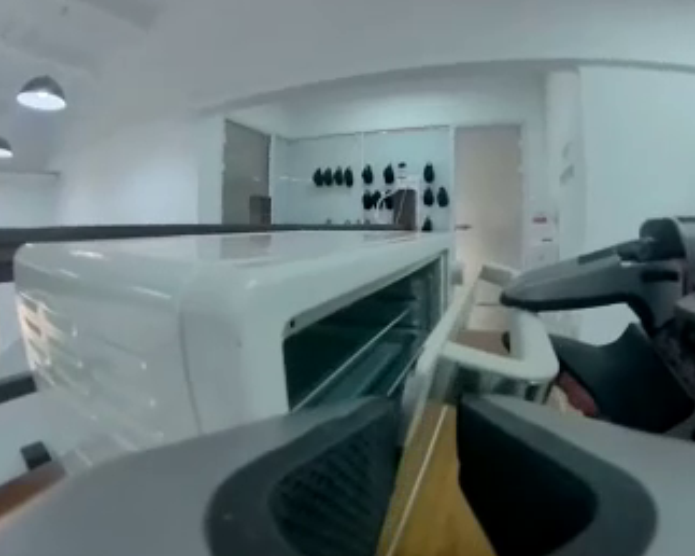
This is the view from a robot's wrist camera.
Operator: Estimate how far from the lens the surface at (594, 11) is. Reply in plain English.
Robot: The camera is separated from the surface at (594, 11) by 1.32 m.
Operator: Which is at less depth: the surface at (282, 78) or the surface at (577, 173)? Reply in plain English.
Robot: Checking the surface at (282, 78) against the surface at (577, 173), the one with less depth is the surface at (577, 173).
Operator: Which one is less deep in the scene, the surface at (405, 171) or the surface at (246, 322)? Reply in plain English.
Robot: Between the surface at (405, 171) and the surface at (246, 322), the one more in the foreground is the surface at (246, 322).
Operator: What's nearer the camera in this picture, the surface at (575, 266) or the surface at (242, 149)? Reply in plain English.
Robot: Between the surface at (242, 149) and the surface at (575, 266), the nearer to the camera turns out to be the surface at (575, 266).
Operator: What distance separates the surface at (282, 78) from the surface at (246, 322)? Reply in plain English.
Robot: The direct distance between the surface at (282, 78) and the surface at (246, 322) works out to 2.92 m.
